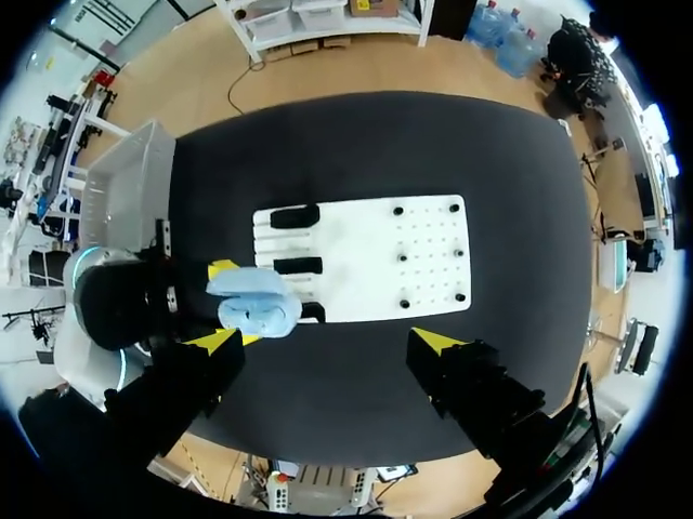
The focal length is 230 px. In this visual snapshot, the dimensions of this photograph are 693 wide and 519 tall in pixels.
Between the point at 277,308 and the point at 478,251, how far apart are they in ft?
0.94

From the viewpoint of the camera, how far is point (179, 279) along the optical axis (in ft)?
0.51

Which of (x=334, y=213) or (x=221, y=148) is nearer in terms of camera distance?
(x=334, y=213)

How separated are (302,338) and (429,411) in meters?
0.24

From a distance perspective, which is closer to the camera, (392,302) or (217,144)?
(392,302)

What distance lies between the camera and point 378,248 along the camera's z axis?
0.29 metres

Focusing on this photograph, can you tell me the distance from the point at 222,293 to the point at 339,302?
194mm

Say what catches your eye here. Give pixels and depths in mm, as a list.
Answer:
- case (257, 303): 124 mm

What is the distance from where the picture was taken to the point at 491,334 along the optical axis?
10.71 inches

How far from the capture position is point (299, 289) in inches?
11.88

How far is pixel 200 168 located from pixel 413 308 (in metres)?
0.41

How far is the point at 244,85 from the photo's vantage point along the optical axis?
114.4 cm

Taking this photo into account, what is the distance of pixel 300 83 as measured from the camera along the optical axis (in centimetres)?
109.5

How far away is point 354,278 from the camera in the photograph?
29.3 centimetres

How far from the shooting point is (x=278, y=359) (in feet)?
1.03

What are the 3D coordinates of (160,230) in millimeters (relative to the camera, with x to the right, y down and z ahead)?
(-143, -18, 151)

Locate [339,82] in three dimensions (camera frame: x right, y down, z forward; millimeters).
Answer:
(39, -988, 1064)
